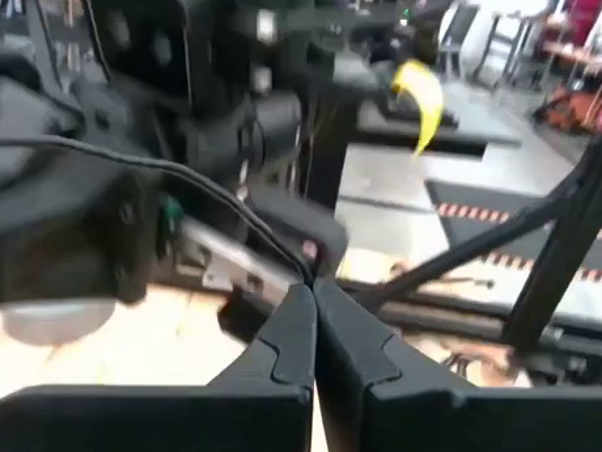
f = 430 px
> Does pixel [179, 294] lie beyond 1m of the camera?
No
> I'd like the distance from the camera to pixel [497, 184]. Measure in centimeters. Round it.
Close to 321cm.
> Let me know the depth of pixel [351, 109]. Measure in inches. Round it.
Close to 35in.
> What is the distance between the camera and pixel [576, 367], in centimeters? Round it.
Pixel [576, 367] sits about 61cm away.
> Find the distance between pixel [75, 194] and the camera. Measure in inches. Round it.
Roughly 5in.
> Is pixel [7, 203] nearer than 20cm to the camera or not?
Yes
